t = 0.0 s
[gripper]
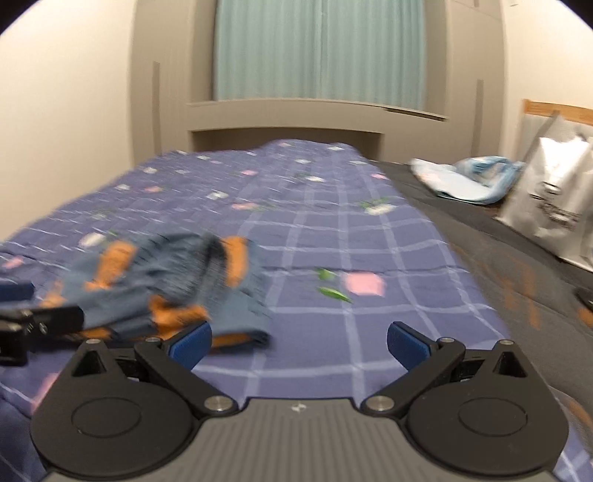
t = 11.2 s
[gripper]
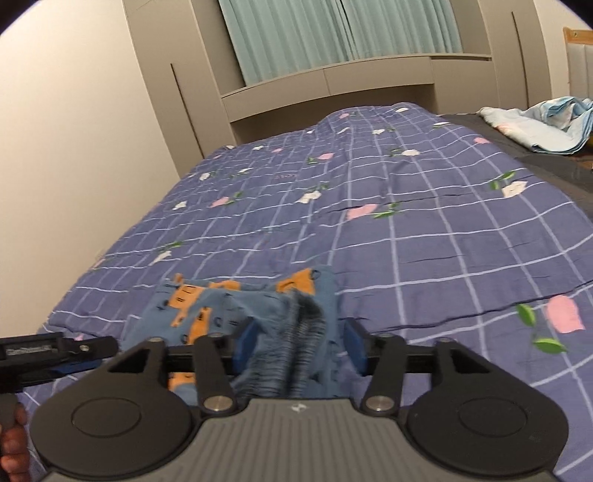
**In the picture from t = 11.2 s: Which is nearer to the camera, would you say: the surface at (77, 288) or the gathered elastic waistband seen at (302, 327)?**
The gathered elastic waistband seen at (302, 327).

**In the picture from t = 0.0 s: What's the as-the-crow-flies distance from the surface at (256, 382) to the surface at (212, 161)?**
1060mm.

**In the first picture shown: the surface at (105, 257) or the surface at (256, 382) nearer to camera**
The surface at (256, 382).

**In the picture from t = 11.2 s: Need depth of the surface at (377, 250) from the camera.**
281mm.

